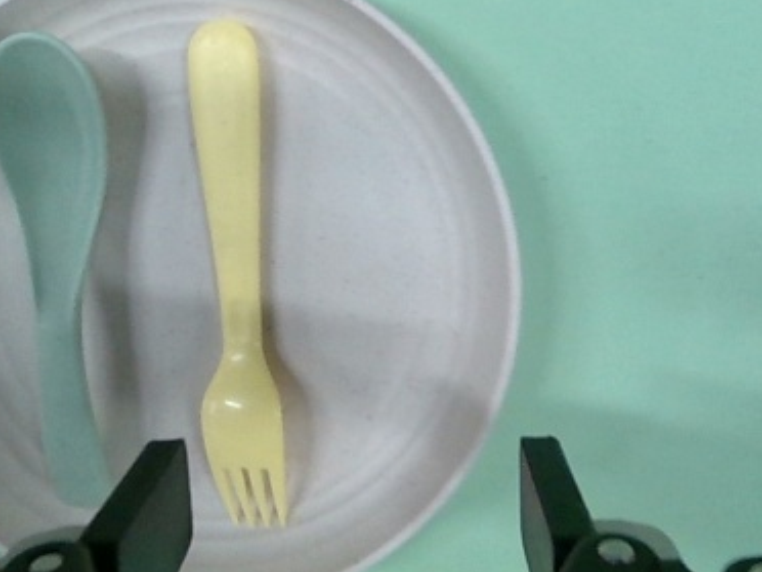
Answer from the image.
Report the distance the fork located at (240, 404) lies ahead of the fingertips along the gripper's heading.
(1) 28 mm (2) 80 mm (3) 56 mm (4) 40 mm
-> 2
Identify whether the spoon located at (44, 117) is left or right of the gripper in the image.
(1) left (2) right
-> 1
how far ahead of the gripper tips is the spoon located at (44, 117) along its axis
(1) 78 mm (2) 51 mm (3) 34 mm
-> 1
According to the camera on the gripper, do we move up or down to point at the plate located at (390, 230)?
(1) down (2) up
-> 2
Shift the hand to face the tray located at (736, 35): how much over and up or down?
(1) 113 mm to the left and 95 mm up (2) 113 mm to the left and 95 mm down (3) 113 mm to the right and 95 mm up (4) 113 mm to the right and 95 mm down
-> 3
